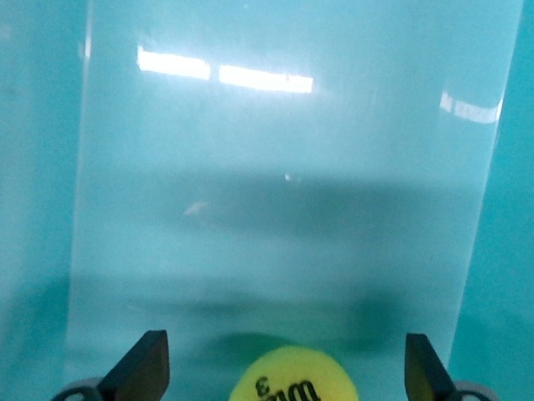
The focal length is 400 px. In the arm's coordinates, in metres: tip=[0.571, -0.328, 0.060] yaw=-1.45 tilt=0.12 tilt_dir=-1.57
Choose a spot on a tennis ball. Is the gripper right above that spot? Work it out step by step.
Tennis ball: pixel (295, 397)
Going straight down, the gripper lands at: (283, 290)
Gap right in the image ≈ 0.001 m
Gap up in the image ≈ -0.021 m
Image right, in the arm's axes = (cos(yaw), sin(yaw)) = (cos(-1.45), sin(-1.45)) = (0.121, -0.993)
Image up, in the arm's axes = (-sin(yaw), cos(yaw)) = (0.993, 0.121)
Move = gap right * image right + gap up * image up = 0.001 * (0.121, -0.993) + (-0.021) * (0.993, 0.121) = (-0.021, -0.004) m
Target = tip + move = (0.571, -0.328) + (-0.021, -0.004) = (0.550, -0.332) m
Length of the move = sqrt((-0.021)^2 + (-0.004)^2) = 0.021 m
Lined up (within 0.02 m)? 0.021 >= 0.02, so no
